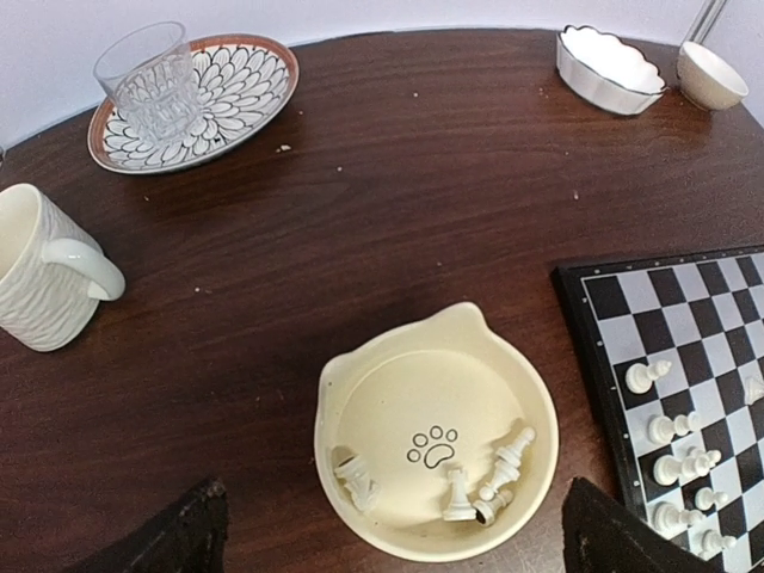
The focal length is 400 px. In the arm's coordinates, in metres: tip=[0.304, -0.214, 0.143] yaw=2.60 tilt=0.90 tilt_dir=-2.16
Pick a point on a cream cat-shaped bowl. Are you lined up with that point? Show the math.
Cream cat-shaped bowl: at (423, 402)
Spot straight below the gripper: (386, 497)
Gap right in the picture ~ 0.021 m
Gap up in the picture ~ 0.054 m
Picture right, in the arm's axes = (cos(yaw), sin(yaw)) = (cos(2.60), sin(2.60)) = (-0.857, 0.516)
Picture up, in the arm's axes = (-sin(yaw), cos(yaw)) = (-0.516, -0.857)
Move = gap right * picture right + gap up * picture up = 0.021 * (-0.857, 0.516) + 0.054 * (-0.516, -0.857) = (-0.046, -0.035) m
New position = tip + move = (0.304, -0.214) + (-0.046, -0.035) = (0.258, -0.249) m
Distance to move = sqrt((-0.046)**2 + (-0.035)**2) = 0.058 m
Lined up (within 0.02 m)? 0.058 >= 0.02, so no
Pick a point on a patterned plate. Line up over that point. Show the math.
Patterned plate: at (247, 74)
Spot straight below the gripper: (386, 497)
Gap right in the picture ~ -0.144 m
Gap up in the picture ~ 0.362 m
Picture right, in the arm's axes = (cos(yaw), sin(yaw)) = (cos(2.60), sin(2.60)) = (-0.857, 0.516)
Picture up, in the arm's axes = (-sin(yaw), cos(yaw)) = (-0.516, -0.857)
Move = gap right * picture right + gap up * picture up = -0.144 * (-0.857, 0.516) + 0.362 * (-0.516, -0.857) = (-0.063, -0.385) m
New position = tip + move = (0.304, -0.214) + (-0.063, -0.385) = (0.241, -0.599) m
Distance to move = sqrt((-0.063)**2 + (-0.385)**2) = 0.390 m
Lined up before the move (within 0.02 m)? 0.390 >= 0.02, so no
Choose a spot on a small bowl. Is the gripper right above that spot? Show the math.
Small bowl: at (603, 76)
Spot straight below the gripper: (386, 497)
Gap right in the picture ~ 0.219 m
Gap up in the picture ~ 0.360 m
Picture right, in the arm's axes = (cos(yaw), sin(yaw)) = (cos(2.60), sin(2.60)) = (-0.857, 0.516)
Picture up, in the arm's axes = (-sin(yaw), cos(yaw)) = (-0.516, -0.857)
Move = gap right * picture right + gap up * picture up = 0.219 * (-0.857, 0.516) + 0.360 * (-0.516, -0.857) = (-0.373, -0.196) m
New position = tip + move = (0.304, -0.214) + (-0.373, -0.196) = (-0.069, -0.410) m
Distance to move = sqrt((-0.373)**2 + (-0.196)**2) = 0.421 m
Lined up (within 0.02 m)? 0.421 >= 0.02, so no
